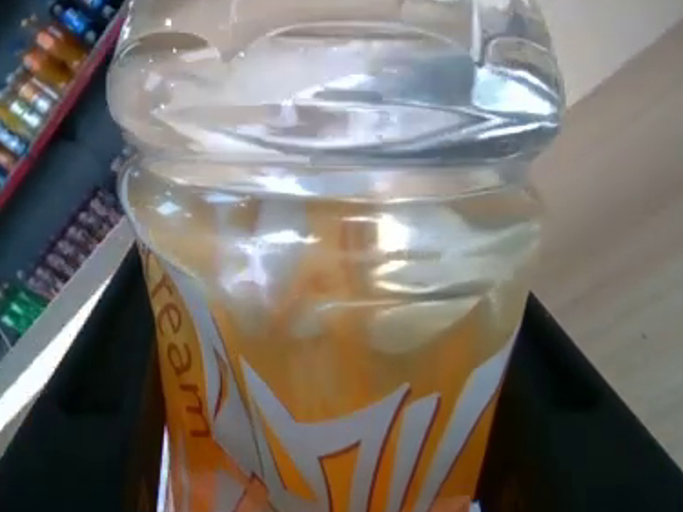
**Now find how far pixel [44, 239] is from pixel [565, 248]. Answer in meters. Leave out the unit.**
2.093

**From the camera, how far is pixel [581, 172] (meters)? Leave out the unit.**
0.394

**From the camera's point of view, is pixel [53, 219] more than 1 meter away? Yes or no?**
Yes

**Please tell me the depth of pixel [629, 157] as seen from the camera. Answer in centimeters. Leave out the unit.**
37.0

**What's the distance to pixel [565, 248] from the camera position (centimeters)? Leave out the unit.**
36.4

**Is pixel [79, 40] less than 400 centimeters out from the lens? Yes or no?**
Yes

